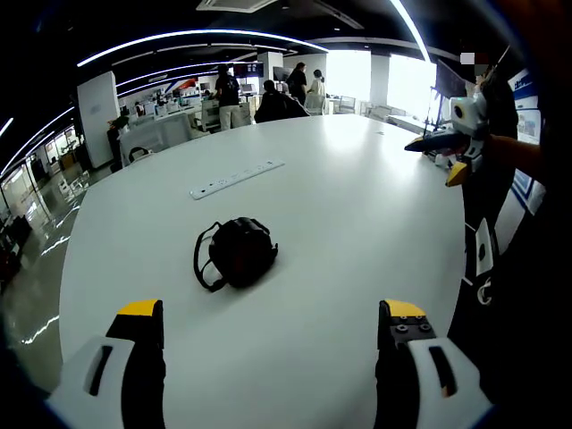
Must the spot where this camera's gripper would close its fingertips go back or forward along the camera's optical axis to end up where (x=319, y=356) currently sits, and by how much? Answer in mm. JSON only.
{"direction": "forward", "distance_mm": 63}

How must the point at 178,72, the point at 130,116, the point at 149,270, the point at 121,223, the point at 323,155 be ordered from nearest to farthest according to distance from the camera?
the point at 149,270
the point at 121,223
the point at 323,155
the point at 130,116
the point at 178,72

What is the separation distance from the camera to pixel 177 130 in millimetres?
902

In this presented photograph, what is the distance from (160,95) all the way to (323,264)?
6855mm

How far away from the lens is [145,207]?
0.413 m

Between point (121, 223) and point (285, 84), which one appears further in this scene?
point (285, 84)

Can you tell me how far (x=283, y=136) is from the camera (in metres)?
0.854

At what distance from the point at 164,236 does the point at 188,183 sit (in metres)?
0.216

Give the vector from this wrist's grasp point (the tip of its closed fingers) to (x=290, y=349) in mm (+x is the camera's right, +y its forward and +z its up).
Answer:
(9, 72, -102)

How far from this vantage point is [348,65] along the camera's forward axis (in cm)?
429.1

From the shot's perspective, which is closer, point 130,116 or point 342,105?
point 130,116

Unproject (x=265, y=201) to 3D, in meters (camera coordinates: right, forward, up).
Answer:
(-0.030, 0.424, 0.033)

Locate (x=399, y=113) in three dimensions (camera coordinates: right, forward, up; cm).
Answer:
(340.9, 398.6, 294.0)

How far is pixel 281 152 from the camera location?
67.2cm

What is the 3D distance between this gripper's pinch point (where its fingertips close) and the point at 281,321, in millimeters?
129

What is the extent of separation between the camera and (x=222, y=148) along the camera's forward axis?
28.70 inches

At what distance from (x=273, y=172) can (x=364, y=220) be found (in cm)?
28.7

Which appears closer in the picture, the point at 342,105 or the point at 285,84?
the point at 285,84

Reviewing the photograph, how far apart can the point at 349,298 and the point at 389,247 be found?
5.58 inches

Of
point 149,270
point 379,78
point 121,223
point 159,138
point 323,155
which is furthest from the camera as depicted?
point 379,78

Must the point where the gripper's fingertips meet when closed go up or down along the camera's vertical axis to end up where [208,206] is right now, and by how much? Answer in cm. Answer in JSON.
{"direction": "up", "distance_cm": 8.2}

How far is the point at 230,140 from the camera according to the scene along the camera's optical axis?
0.819 metres

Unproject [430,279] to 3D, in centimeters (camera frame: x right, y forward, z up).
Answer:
(26.9, 24.3, -11.2)

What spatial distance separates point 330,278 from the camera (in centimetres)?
26.8

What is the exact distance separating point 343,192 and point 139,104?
263.16 inches

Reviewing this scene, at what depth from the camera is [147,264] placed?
0.277 metres

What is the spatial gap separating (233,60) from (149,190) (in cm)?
758.9
